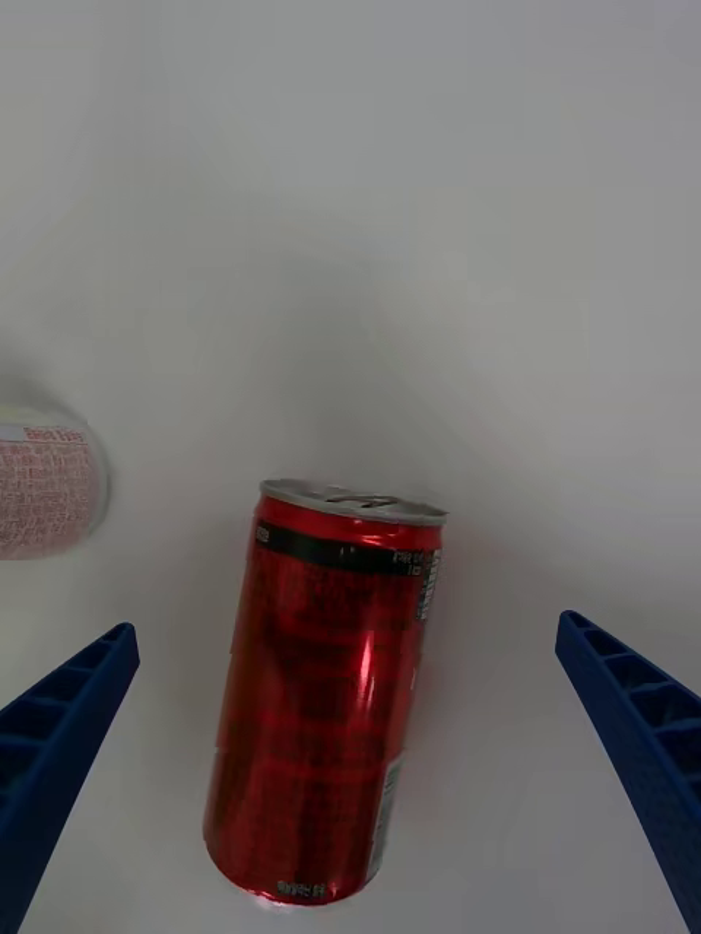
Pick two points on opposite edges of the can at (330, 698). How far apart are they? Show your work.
Actual size ≈ 4.9 cm
Endpoints: (227, 679), (409, 714)
Apparent size = √((409 − 227)² + (714 − 679)²) = 185 px
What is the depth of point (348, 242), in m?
0.19
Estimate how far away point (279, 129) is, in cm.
19.1
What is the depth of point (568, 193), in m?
0.17
